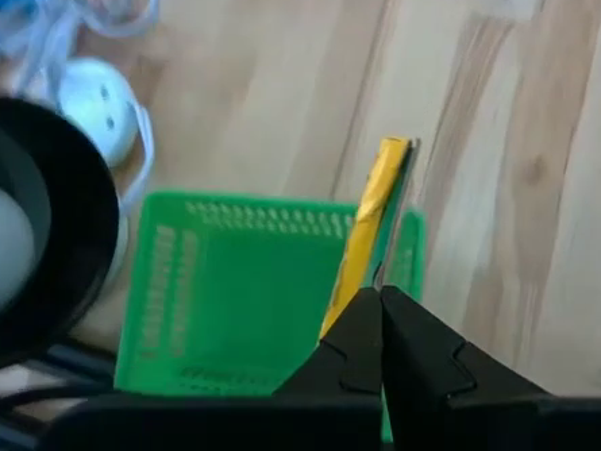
What's the distance to the spot at pixel (536, 359) from the camera position? (Unit: millimetres) Number only. -> 250
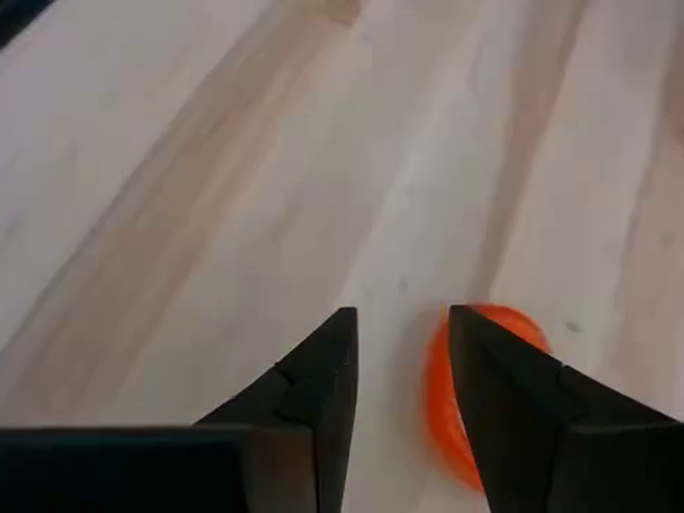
What's the distance to the spot at pixel (418, 198) from the camera position? (Unit: millimetres) Number only. -> 163
